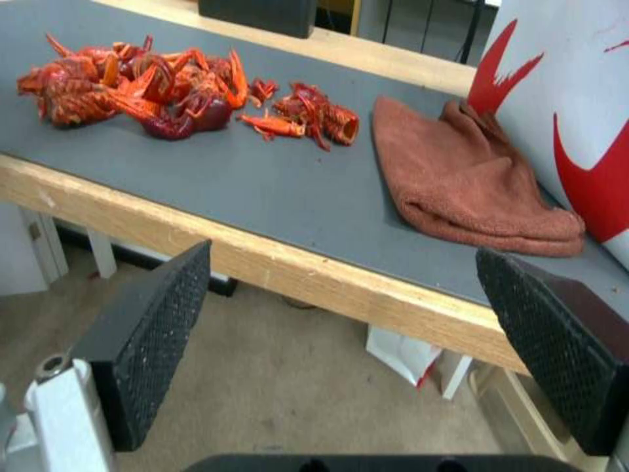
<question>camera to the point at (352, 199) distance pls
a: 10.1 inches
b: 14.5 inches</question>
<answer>a</answer>
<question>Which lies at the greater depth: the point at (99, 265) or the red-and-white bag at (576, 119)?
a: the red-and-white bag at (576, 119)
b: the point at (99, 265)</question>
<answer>b</answer>
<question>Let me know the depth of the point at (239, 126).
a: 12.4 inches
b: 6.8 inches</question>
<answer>a</answer>
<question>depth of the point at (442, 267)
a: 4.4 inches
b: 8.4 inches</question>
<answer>b</answer>
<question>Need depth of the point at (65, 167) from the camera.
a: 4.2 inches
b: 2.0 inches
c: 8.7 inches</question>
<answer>c</answer>
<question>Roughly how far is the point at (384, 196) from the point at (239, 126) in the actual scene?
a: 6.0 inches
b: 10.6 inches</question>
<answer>a</answer>
